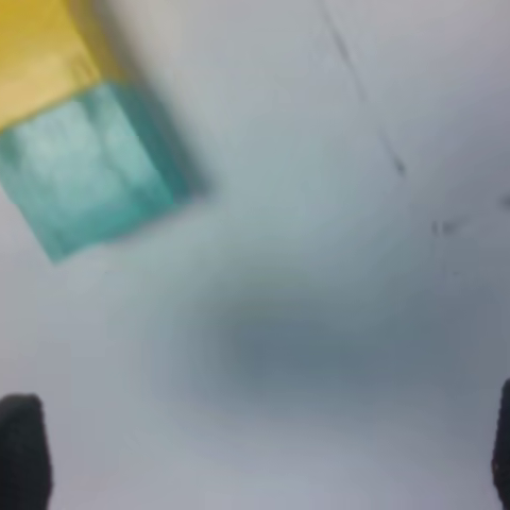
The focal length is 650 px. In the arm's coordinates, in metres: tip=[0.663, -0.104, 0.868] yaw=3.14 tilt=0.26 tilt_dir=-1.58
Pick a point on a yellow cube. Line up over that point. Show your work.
Yellow cube: pixel (5, 58)
Spot straight below the gripper: (240, 307)
Error right in the picture ≈ -0.061 m
Error up in the picture ≈ 0.073 m
Picture right, in the arm's axes = (cos(yaw), sin(yaw)) = (cos(3.14), sin(3.14)) = (-1.000, 0.002)
Picture up, in the arm's axes = (-sin(yaw), cos(yaw)) = (-0.002, -1.000)
Move = error right × picture right + error up × picture up = -0.061 × (-1.000, 0.002) + 0.073 × (-0.002, -1.000) = (0.061, -0.073) m
Target = tip + move = (0.663, -0.104) + (0.061, -0.073) = (0.724, -0.177) m
Length of the move = √(0.061² + (-0.073)²) = 0.095 m
Lined up to begin with (within 0.02 m)? 0.095 ≥ 0.02, so no
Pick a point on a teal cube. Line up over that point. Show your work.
Teal cube: pixel (88, 170)
Spot straight below the gripper: (240, 307)
Error right in the picture ≈ -0.042 m
Error up in the picture ≈ 0.045 m
Picture right, in the arm's axes = (cos(yaw), sin(yaw)) = (cos(3.14), sin(3.14)) = (-1.000, 0.002)
Picture up, in the arm's axes = (-sin(yaw), cos(yaw)) = (-0.002, -1.000)
Move = error right × picture right + error up × picture up = -0.042 × (-1.000, 0.002) + 0.045 × (-0.002, -1.000) = (0.042, -0.045) m
Target = tip + move = (0.663, -0.104) + (0.042, -0.045) = (0.705, -0.149) m
Length of the move = √(0.042² + (-0.045)²) = 0.062 m
Lined up to begin with (within 0.02 m)? 0.062 ≥ 0.02, so no
